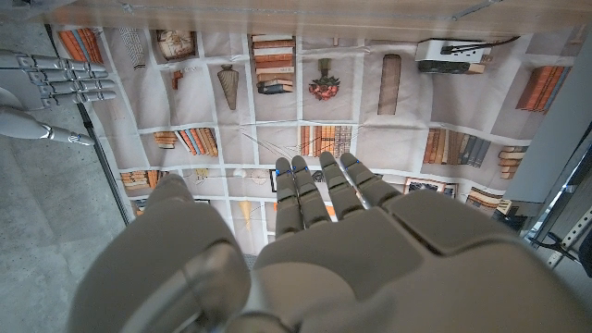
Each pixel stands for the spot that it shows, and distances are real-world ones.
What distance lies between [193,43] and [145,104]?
0.30 metres

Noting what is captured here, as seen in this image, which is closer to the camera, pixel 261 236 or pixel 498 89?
pixel 498 89

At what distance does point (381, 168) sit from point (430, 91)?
258 mm

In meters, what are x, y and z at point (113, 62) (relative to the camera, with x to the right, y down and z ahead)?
(-0.663, -0.375, 0.766)

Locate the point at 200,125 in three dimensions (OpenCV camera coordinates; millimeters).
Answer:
(-352, -165, 794)

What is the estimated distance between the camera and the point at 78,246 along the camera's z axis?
96.7 cm

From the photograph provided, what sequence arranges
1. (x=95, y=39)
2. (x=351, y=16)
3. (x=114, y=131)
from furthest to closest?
(x=114, y=131) > (x=95, y=39) > (x=351, y=16)

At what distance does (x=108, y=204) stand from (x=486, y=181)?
5.468 ft

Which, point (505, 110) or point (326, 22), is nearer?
point (326, 22)

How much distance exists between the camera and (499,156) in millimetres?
638

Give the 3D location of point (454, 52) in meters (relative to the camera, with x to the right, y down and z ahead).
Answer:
(0.413, -0.278, 0.521)

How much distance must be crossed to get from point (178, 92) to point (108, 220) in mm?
835

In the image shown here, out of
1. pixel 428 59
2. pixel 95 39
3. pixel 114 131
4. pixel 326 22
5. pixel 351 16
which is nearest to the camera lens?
pixel 351 16

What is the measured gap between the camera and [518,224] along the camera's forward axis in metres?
1.54

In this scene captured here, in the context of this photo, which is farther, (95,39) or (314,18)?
(95,39)

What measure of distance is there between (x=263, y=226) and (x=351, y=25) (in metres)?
0.75

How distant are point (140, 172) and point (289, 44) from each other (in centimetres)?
83.5

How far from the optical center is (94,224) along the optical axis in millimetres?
1031

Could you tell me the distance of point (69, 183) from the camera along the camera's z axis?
2.968 ft

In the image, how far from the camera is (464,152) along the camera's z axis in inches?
26.58

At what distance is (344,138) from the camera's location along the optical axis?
0.71 meters

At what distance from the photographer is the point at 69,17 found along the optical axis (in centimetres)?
56.9

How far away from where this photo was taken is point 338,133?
71.0 centimetres
